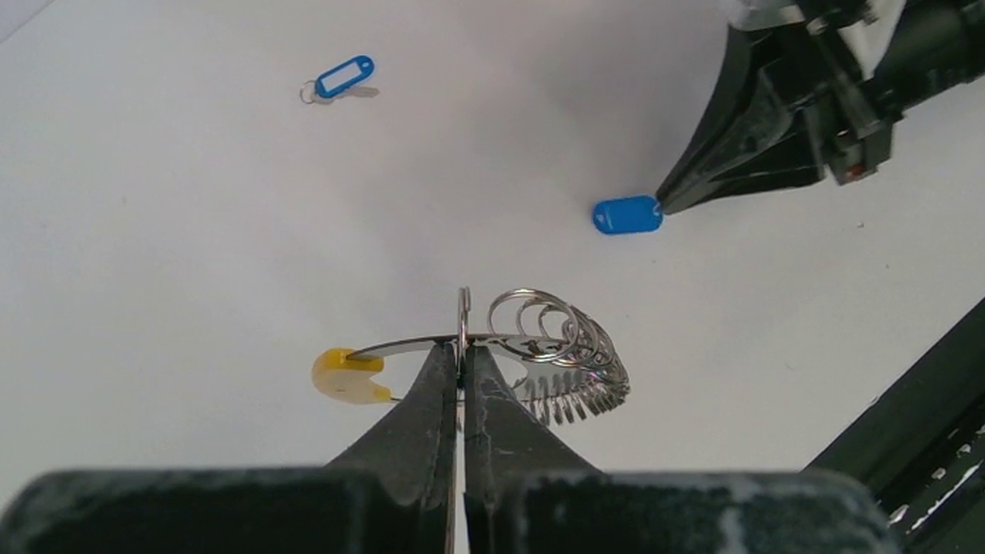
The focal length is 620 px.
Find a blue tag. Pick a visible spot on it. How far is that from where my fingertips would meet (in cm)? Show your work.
Where the fingertips would meet: pixel (461, 357), depth ≈ 14.9 cm
Blue tag: pixel (342, 77), depth ≈ 46.4 cm
Ahead = object depth − fingertip depth = 46.4 − 14.9 = 31.5 cm
Right of the fingertips ≈ -9.5 cm
Down from the fingertips ≈ -17.5 cm
Straight-line distance = √(ahead² + right² + down²) = √(31.5² + (-9.5)² + (-17.5)²) = 37.3 cm
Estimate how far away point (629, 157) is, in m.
0.396
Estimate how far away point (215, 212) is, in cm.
45.1
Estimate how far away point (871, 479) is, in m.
0.315
